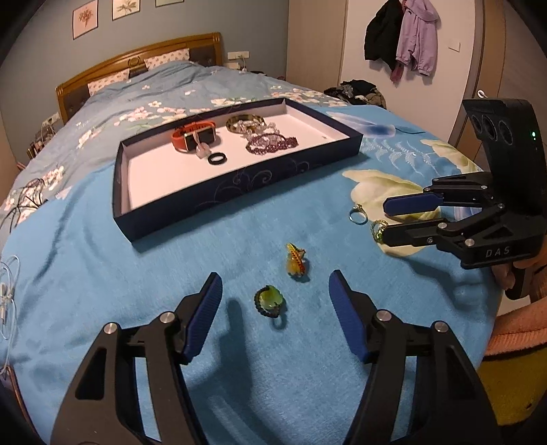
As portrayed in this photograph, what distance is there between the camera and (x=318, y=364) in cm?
10.2

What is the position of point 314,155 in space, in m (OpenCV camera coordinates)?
(0.041, -0.072, 0.220)

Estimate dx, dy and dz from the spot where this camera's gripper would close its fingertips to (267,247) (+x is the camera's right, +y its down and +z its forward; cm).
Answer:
(-0.6, -1.5, 3.0)

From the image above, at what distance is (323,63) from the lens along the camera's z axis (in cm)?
168.3

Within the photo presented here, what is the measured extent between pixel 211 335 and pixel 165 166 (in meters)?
0.21

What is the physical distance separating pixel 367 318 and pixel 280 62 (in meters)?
2.85

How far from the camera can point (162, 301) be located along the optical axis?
0.404 feet

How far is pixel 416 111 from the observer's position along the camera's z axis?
1174 millimetres

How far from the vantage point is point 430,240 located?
4.69 inches

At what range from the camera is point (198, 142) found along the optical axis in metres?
0.24

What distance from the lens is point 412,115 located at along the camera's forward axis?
1.22 metres

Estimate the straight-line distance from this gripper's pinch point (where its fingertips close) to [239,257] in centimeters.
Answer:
3.6

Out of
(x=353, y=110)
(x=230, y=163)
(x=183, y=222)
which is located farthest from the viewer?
(x=353, y=110)

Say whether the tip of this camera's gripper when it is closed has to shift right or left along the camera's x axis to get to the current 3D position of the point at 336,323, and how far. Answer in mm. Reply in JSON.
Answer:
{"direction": "right", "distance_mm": 39}

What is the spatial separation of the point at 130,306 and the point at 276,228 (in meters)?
0.13

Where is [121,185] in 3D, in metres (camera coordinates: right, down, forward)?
(-0.167, -0.038, 0.181)

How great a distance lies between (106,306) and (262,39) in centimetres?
271.1

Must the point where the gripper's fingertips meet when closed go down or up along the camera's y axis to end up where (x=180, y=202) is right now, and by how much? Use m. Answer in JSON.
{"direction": "up", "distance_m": 0.050}

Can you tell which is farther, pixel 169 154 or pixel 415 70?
pixel 415 70

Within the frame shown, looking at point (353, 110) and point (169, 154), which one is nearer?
point (169, 154)

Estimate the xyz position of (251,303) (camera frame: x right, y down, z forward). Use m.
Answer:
(-0.016, 0.054, 0.129)

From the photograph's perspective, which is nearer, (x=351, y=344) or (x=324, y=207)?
(x=351, y=344)

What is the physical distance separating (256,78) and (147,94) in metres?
0.67

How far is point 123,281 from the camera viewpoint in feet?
0.42

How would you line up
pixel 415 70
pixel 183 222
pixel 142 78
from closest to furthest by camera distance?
pixel 183 222
pixel 415 70
pixel 142 78

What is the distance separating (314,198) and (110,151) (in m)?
0.50

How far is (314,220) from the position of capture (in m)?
0.18
